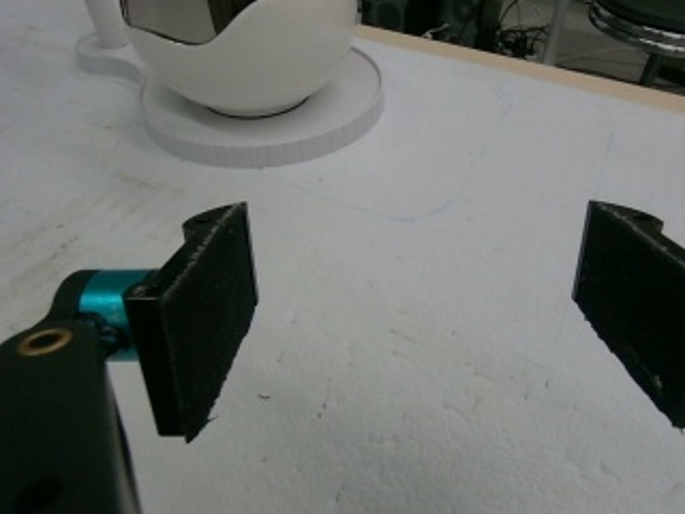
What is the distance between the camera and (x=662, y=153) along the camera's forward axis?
27.4 centimetres

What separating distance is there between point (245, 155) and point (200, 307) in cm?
20.3

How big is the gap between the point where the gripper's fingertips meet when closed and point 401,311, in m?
0.092

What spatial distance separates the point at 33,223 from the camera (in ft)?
0.829

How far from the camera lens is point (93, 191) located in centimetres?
26.9

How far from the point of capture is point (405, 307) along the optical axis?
203 mm

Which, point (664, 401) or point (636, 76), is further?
point (636, 76)

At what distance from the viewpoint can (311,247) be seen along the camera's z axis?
23.1cm

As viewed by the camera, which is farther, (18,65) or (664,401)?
(18,65)

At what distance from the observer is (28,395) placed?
60 millimetres

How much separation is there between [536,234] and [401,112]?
0.448ft

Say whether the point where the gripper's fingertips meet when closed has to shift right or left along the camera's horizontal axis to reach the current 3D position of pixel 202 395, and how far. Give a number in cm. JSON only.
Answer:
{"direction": "left", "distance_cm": 4.3}

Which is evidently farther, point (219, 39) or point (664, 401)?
point (219, 39)

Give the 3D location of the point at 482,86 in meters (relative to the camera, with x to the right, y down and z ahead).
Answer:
(0.105, -0.127, 0.340)

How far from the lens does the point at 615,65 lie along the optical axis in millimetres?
1779

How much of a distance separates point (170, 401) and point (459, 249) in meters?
0.172

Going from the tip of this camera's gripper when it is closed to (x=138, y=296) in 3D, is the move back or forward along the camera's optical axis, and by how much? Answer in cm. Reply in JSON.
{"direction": "back", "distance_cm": 3.5}

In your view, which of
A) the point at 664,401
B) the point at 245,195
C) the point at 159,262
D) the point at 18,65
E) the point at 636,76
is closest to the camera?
the point at 664,401

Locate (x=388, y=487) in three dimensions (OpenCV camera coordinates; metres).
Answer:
(0.015, 0.076, 0.152)

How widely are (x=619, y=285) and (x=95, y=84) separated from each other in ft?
1.265

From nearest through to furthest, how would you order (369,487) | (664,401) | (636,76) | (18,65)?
(664,401) < (369,487) < (18,65) < (636,76)

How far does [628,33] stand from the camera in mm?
789

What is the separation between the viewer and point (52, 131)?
31.6 centimetres

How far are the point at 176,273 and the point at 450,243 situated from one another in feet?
0.554

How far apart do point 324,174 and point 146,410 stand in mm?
154

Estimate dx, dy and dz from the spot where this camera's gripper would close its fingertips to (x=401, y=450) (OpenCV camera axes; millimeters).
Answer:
(3, 61, 48)

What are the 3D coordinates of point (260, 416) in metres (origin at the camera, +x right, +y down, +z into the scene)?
(-0.030, 0.058, 0.172)
